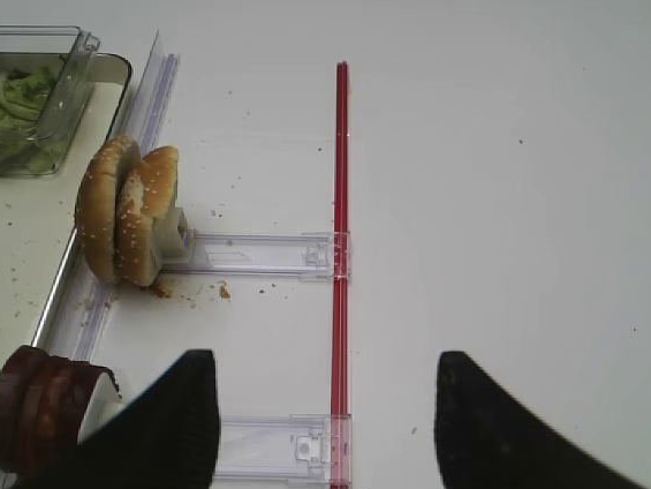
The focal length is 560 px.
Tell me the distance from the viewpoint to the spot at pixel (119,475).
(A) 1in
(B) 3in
(B) 3in
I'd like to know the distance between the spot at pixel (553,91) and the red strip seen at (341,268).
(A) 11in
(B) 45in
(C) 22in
(A) 11in
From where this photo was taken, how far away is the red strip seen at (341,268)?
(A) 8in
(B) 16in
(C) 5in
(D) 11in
(B) 16in
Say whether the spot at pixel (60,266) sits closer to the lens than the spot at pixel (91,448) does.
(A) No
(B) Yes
(A) No
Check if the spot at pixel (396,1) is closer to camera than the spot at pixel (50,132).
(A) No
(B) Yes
(A) No
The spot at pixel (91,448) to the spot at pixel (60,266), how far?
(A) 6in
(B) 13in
(B) 13in
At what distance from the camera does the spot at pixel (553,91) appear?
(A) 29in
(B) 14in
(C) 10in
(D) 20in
(D) 20in
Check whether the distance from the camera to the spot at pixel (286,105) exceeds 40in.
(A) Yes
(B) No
(B) No
